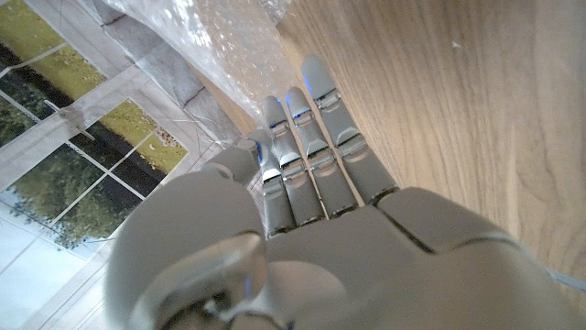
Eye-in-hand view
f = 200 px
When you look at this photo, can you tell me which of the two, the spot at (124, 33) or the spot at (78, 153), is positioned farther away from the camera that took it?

The farther one is the spot at (124, 33).

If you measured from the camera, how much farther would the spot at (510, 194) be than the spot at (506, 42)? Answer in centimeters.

It's 6.0 cm farther away.

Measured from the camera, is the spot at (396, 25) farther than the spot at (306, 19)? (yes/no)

no

